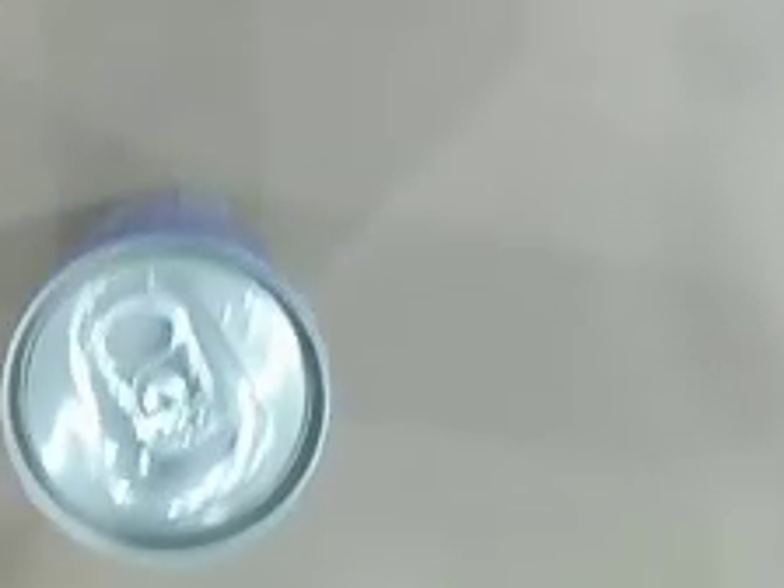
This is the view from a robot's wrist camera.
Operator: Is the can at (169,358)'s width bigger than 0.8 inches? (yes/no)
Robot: Yes.
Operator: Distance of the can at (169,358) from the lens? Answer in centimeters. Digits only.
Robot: 19.8
